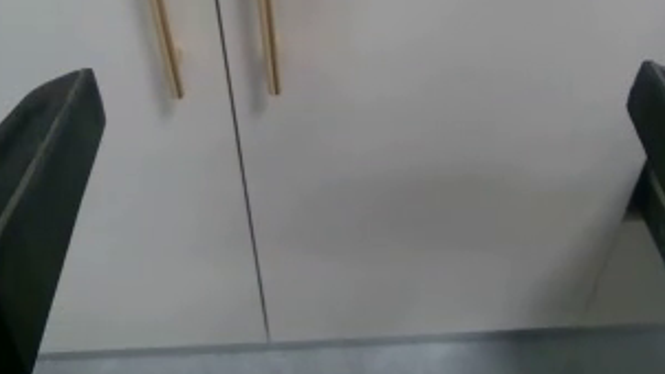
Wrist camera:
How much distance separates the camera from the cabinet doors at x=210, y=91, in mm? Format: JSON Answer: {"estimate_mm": 616}
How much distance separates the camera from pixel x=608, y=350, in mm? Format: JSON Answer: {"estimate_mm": 1048}
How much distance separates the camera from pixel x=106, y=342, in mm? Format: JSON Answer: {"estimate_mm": 914}
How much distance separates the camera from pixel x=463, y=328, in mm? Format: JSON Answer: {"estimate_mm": 976}
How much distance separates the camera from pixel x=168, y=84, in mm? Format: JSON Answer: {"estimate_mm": 571}
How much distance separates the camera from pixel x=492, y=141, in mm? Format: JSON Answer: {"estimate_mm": 702}
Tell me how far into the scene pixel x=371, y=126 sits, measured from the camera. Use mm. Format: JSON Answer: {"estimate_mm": 670}
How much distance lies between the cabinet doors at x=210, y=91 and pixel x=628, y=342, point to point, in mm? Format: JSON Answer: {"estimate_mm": 745}
